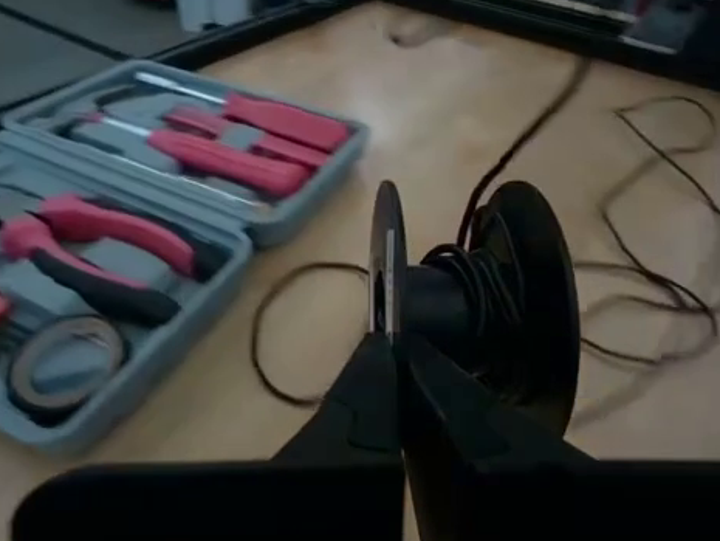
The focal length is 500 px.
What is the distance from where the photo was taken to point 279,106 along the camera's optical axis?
33.5cm

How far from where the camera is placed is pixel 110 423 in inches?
7.56

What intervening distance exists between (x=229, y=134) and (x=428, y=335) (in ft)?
0.796

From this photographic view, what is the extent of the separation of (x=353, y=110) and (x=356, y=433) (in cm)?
35.9

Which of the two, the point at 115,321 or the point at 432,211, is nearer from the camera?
the point at 115,321

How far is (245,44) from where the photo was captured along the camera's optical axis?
0.467m

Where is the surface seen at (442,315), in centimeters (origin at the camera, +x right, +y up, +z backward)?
(2.0, -1.1, -12.6)

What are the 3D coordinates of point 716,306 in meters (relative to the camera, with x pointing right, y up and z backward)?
(0.186, -0.019, -0.262)

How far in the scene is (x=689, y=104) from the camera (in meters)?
0.442

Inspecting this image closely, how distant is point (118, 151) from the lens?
30.1 cm

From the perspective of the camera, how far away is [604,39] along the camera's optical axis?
0.496m

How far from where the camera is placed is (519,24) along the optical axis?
1.751 ft

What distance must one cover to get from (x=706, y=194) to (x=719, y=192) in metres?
0.011

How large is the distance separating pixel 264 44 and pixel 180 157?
24.1 cm

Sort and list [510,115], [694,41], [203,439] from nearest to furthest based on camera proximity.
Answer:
[203,439] < [510,115] < [694,41]

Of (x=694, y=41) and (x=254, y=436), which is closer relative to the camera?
(x=254, y=436)

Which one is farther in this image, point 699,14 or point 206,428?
point 699,14

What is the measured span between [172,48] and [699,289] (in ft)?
1.380

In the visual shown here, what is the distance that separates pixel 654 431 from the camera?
20.7cm

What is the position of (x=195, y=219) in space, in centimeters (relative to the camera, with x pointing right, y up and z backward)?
(-8.1, 2.5, -24.7)

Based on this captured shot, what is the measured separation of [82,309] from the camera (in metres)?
0.211

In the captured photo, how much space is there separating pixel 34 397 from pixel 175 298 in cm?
6.9

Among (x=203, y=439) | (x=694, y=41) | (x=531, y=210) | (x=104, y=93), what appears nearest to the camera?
(x=531, y=210)
